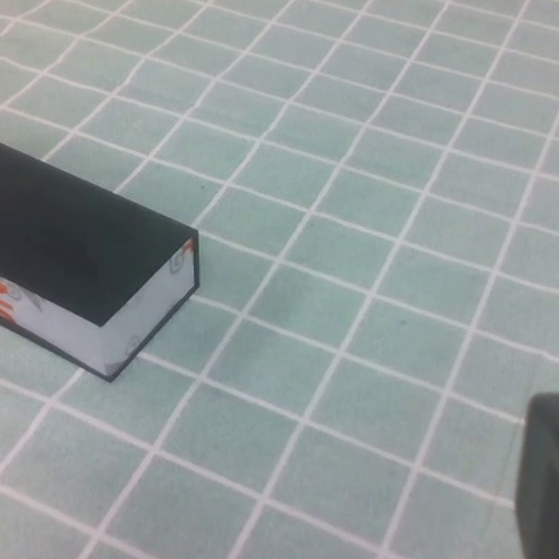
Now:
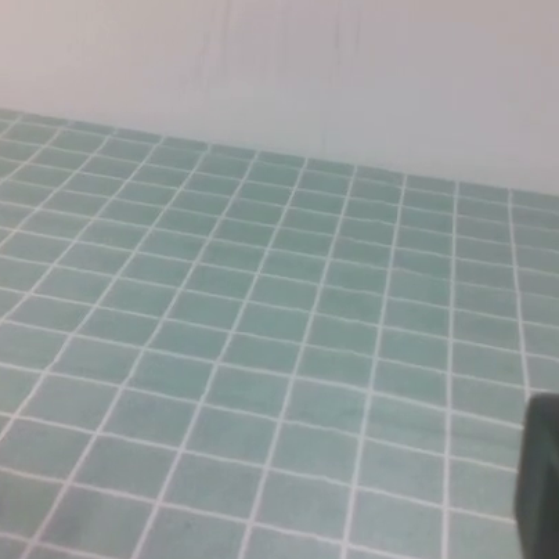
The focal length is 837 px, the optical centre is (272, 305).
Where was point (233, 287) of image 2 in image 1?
[472, 62]
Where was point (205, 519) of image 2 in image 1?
[422, 318]
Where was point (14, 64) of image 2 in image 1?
out of view
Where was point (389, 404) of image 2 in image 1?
out of view
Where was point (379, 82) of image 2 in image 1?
out of view
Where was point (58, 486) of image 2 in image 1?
[269, 262]
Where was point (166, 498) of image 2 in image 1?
[381, 291]
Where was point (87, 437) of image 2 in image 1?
[301, 215]
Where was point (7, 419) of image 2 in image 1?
[220, 186]
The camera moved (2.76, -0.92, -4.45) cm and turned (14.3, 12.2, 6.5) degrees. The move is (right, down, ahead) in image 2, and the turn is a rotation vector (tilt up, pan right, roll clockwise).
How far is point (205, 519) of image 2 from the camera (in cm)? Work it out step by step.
Match in image 1: (422, 318)
Lens distortion: small
With the camera's turn undone = (422, 318) rotated by (-14.3, -12.2, -6.5) degrees = (256, 523)
Shift in x = 256 - 205 = 51 px
Pixels from centre = 256 - 272 = -16 px
Depth = (focal length * move right - pixels from centre * move ahead) / shift = (837 * 2.76 - (-16) * (-4.45)) / 51 = (2310.12 - 71.2) / 51 = 2238.92 / 51 = 43.9 cm
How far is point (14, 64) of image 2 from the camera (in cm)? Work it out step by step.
Match in image 1: out of view, so can't triangulate
Depth ≈ 87.7 cm
